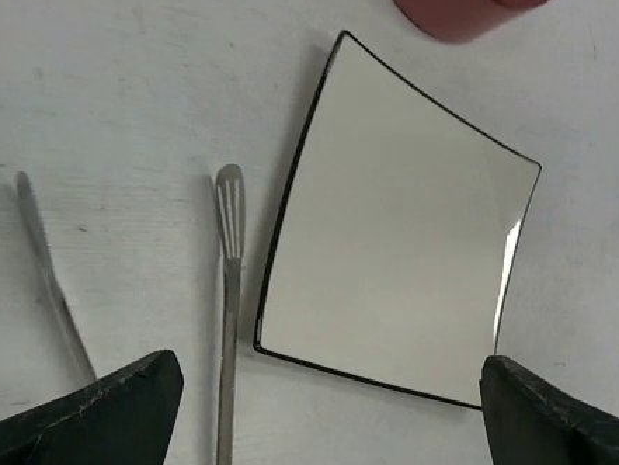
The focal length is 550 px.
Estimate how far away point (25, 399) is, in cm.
28.1
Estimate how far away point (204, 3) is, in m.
0.33
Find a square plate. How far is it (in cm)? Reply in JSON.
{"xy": [396, 229], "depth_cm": 39.9}
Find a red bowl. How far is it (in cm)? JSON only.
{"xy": [456, 0], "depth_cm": 38.6}
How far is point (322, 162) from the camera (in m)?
0.36
